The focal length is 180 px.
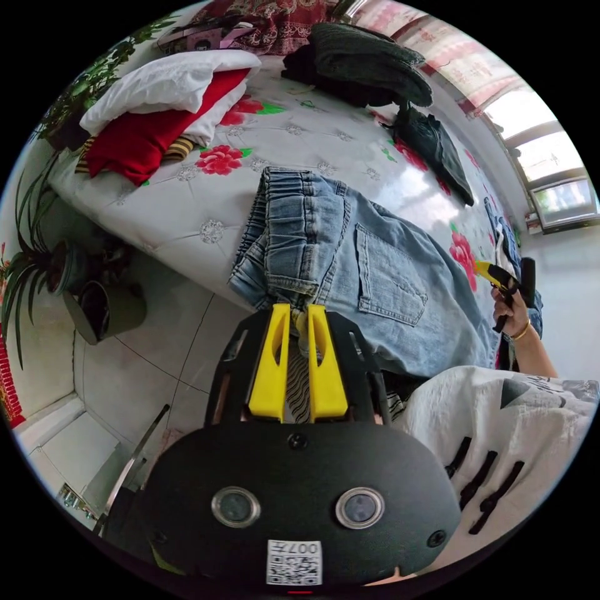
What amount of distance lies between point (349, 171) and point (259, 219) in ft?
0.625

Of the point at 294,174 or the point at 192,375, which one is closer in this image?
the point at 294,174

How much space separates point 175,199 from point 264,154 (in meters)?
0.144

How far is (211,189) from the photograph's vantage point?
0.179 meters

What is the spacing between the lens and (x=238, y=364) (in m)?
0.076

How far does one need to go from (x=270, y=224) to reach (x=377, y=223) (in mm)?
159

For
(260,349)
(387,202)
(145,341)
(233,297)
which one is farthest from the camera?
(145,341)

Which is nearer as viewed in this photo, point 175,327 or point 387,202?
point 387,202

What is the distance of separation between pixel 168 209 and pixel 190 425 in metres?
1.106

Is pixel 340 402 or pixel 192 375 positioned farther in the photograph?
pixel 192 375

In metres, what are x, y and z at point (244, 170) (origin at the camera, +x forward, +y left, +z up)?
(0.194, 0.079, 0.185)

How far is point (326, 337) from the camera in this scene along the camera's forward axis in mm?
92

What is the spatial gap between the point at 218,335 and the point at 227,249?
0.769 m

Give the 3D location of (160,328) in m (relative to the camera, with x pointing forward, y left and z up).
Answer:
(0.766, 0.761, -0.127)

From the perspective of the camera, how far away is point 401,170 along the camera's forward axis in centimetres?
28.5

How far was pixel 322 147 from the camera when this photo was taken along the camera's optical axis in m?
0.231

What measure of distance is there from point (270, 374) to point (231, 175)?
0.248 metres

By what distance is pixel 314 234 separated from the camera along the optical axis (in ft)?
0.532

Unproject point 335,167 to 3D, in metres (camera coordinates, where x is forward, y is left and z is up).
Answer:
(0.235, -0.055, 0.226)

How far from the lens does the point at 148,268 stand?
759mm

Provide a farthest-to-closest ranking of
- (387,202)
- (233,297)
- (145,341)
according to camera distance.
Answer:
(145,341), (387,202), (233,297)

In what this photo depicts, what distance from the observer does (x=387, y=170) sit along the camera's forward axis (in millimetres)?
271

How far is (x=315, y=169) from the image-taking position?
22.4 cm
